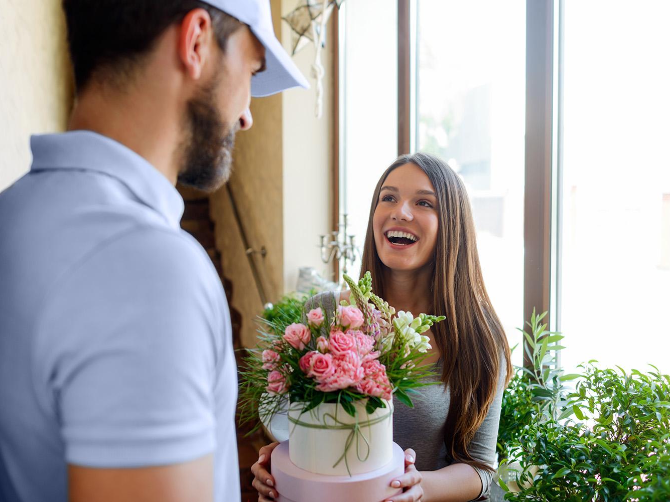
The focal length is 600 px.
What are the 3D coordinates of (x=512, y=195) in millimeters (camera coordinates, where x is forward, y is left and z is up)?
(2353, -693, 216)

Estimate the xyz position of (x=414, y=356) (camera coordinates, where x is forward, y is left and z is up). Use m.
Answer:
(1.10, -0.15, -0.19)

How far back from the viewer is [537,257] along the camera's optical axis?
213 centimetres

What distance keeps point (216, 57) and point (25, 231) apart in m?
0.27

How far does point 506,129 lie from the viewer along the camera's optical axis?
2.40 m

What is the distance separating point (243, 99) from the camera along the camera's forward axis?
0.69 metres

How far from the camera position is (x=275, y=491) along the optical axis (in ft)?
3.72

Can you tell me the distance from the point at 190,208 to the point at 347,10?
2791 mm

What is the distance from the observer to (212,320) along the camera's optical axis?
19.7 inches

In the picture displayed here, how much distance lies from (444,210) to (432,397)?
0.53 meters

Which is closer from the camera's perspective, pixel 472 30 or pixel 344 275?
pixel 344 275

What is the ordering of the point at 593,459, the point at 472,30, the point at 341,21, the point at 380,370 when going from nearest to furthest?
the point at 380,370 < the point at 593,459 < the point at 472,30 < the point at 341,21

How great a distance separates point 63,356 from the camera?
1.54 ft

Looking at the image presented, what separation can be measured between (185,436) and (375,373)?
0.56 m

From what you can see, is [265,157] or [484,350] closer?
[484,350]

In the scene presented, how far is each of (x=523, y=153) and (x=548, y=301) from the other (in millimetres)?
559

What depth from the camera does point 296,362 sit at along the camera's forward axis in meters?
1.05

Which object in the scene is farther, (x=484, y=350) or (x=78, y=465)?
(x=484, y=350)

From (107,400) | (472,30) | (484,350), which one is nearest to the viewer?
(107,400)

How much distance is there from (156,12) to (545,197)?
1.78 m

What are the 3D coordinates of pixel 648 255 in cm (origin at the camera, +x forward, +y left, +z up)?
(185, -96, -1)

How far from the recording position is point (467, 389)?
1.57m

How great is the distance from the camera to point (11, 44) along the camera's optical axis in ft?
7.69
